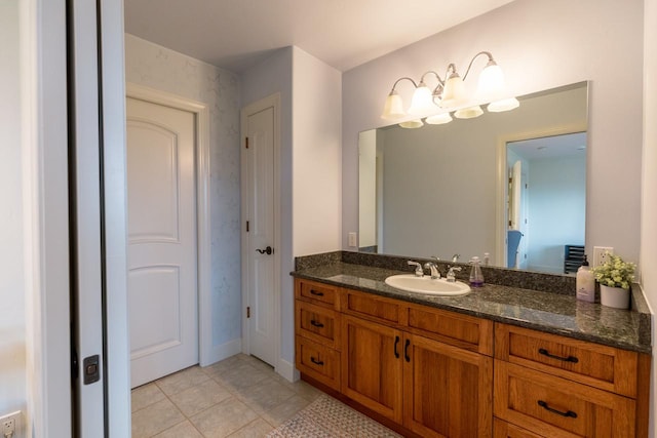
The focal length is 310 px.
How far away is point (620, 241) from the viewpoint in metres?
1.45

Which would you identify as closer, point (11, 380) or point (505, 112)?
point (11, 380)

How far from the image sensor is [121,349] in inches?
25.9

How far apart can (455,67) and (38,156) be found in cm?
212

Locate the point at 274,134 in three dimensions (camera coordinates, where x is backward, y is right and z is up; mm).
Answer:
(-2383, -421, 657)

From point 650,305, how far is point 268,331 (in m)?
2.26

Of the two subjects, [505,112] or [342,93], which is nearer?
[505,112]

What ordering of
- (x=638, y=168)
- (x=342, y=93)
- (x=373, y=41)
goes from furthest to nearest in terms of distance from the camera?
(x=342, y=93) → (x=373, y=41) → (x=638, y=168)

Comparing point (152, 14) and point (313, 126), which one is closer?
point (152, 14)

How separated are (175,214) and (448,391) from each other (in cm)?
218

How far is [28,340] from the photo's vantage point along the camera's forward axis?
2.99 ft

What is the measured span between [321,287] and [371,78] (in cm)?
165

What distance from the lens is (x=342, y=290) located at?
1.92 meters

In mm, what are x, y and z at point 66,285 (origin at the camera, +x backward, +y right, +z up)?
(-588, -505, -129)

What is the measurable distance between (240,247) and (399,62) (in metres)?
1.99

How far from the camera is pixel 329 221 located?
2539 mm

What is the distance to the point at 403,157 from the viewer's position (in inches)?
90.3

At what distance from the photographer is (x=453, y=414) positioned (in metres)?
1.47

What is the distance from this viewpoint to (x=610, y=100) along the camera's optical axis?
58.0 inches

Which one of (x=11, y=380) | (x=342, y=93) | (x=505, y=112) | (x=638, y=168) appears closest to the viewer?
(x=11, y=380)

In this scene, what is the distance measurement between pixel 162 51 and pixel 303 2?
1.19m

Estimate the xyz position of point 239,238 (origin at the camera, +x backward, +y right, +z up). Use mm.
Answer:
(-2740, -797, -175)

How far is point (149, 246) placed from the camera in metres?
2.26
